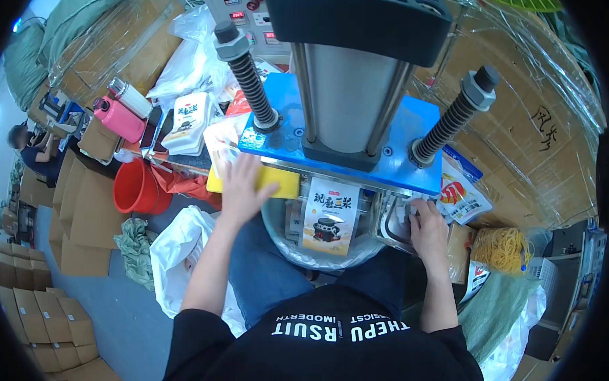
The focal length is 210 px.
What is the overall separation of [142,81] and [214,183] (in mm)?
573

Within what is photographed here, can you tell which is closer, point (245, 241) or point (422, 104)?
point (422, 104)

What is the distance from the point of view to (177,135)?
0.44 meters

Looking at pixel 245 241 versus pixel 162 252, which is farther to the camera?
pixel 162 252

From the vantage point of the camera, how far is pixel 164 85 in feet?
1.66

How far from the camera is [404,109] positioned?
21.6cm

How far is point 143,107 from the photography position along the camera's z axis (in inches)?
20.45

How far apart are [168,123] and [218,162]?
0.34 m

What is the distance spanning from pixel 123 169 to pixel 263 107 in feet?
4.30

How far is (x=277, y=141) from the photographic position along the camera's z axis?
0.22 metres

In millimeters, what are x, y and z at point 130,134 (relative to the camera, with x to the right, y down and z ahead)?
(-593, -184, 506)

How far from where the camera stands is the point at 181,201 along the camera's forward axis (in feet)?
4.22

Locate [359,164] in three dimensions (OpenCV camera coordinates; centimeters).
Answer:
(5.4, -2.4, 19.6)

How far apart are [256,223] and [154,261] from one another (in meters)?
0.48

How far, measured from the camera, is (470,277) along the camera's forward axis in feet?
1.03

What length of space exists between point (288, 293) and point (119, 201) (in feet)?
3.86

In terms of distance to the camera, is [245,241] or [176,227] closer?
[245,241]

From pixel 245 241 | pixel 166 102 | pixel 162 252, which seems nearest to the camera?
pixel 245 241

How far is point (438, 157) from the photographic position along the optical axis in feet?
0.65

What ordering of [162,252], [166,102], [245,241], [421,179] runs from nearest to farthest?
[421,179] < [245,241] < [166,102] < [162,252]

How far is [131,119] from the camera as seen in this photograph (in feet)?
1.59

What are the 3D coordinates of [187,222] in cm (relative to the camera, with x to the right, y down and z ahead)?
(-44.0, 12.5, 69.3)

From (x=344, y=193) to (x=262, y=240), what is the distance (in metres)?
0.24
